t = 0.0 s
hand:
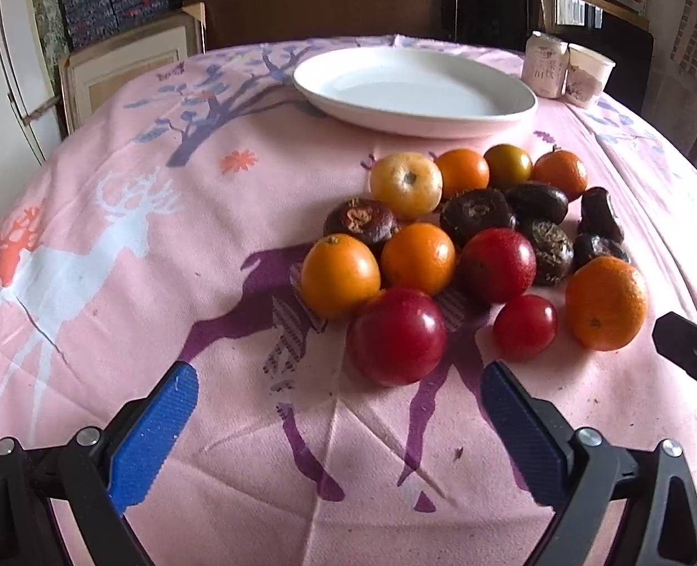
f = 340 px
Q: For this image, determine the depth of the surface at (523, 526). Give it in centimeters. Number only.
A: 9.7
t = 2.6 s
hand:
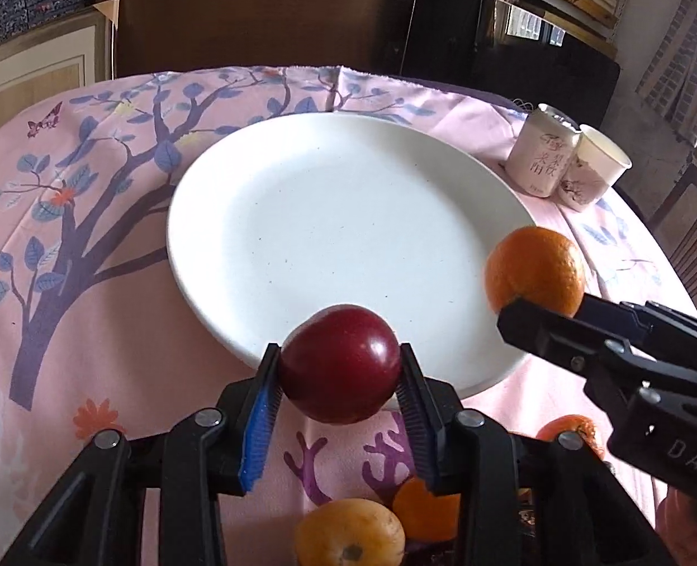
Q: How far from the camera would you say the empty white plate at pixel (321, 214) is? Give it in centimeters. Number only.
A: 24.1
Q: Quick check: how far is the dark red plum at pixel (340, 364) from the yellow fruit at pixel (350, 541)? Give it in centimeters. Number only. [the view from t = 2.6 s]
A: 7.4
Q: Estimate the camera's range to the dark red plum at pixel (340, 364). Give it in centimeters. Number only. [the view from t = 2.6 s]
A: 9.7
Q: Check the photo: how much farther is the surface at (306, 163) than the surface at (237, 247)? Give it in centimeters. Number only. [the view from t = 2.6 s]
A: 6.2
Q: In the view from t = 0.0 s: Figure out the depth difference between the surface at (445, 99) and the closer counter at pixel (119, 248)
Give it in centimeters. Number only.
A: 13.2
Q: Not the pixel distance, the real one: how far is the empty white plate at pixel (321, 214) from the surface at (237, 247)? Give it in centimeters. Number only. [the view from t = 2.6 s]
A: 6.6
